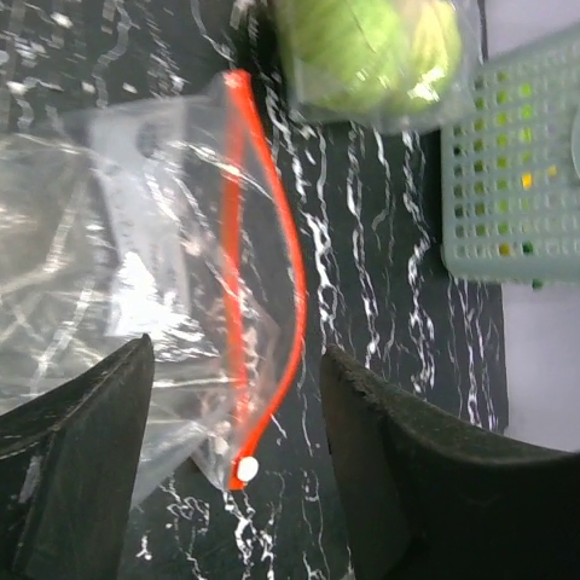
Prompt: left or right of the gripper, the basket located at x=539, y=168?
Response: right

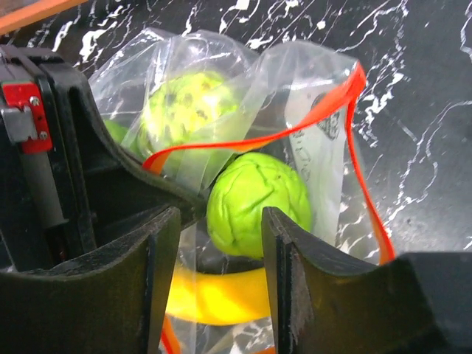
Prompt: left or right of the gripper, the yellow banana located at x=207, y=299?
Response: left

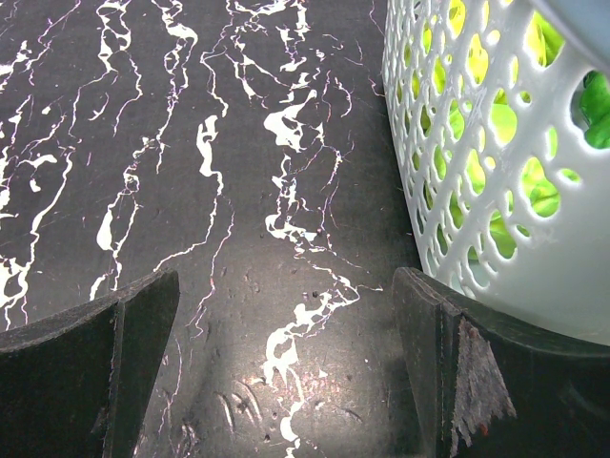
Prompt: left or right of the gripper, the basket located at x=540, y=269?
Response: right

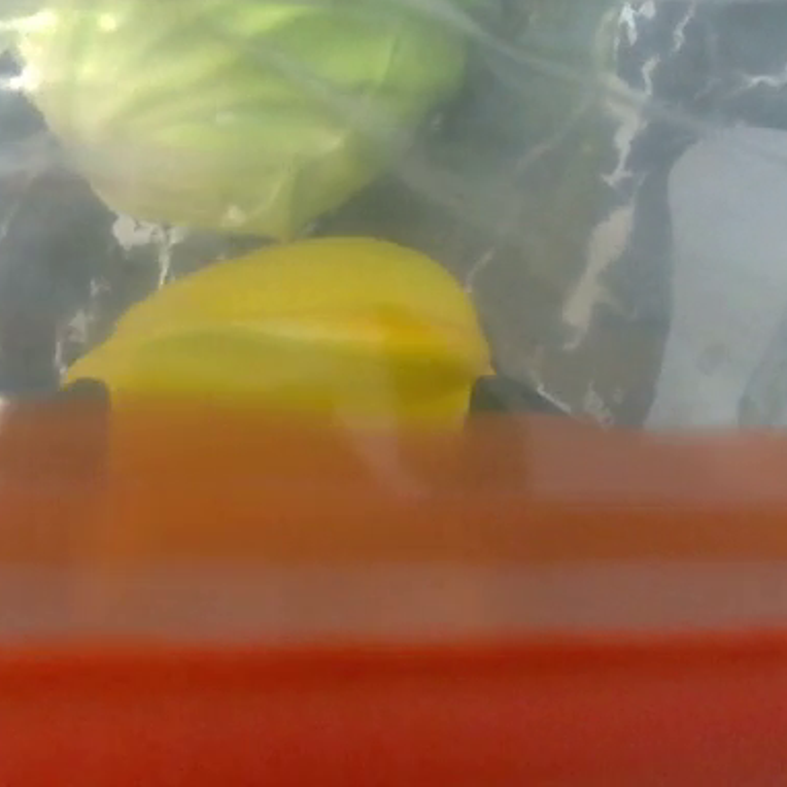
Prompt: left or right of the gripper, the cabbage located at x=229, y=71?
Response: left

